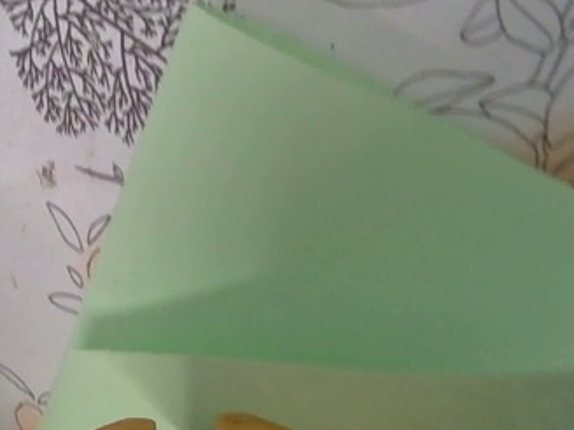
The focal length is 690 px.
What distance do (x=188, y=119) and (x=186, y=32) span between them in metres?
0.013

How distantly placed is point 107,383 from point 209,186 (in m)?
0.044

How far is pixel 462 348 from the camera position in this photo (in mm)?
96

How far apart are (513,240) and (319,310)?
29 mm

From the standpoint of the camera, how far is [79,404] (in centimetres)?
12.7

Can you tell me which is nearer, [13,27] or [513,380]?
[513,380]

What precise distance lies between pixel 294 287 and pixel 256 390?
1.8 cm

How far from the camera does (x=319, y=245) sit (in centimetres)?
10.1

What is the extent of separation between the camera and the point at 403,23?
9.0cm

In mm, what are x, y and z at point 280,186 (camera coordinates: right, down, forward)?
(-1, -4, 101)

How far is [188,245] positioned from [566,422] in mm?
57

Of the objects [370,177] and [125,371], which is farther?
[125,371]

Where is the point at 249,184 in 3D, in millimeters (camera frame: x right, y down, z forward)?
(-6, -5, 102)

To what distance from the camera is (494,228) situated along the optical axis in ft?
0.299

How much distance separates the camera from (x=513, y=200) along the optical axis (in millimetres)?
89

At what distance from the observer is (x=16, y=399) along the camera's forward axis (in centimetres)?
13.5

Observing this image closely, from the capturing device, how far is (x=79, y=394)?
12.7 centimetres

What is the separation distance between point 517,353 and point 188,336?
0.050 metres

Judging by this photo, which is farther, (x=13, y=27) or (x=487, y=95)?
(x=13, y=27)

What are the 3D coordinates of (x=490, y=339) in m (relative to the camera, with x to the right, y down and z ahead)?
(0.026, 0.016, 0.094)

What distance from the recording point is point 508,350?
93 mm
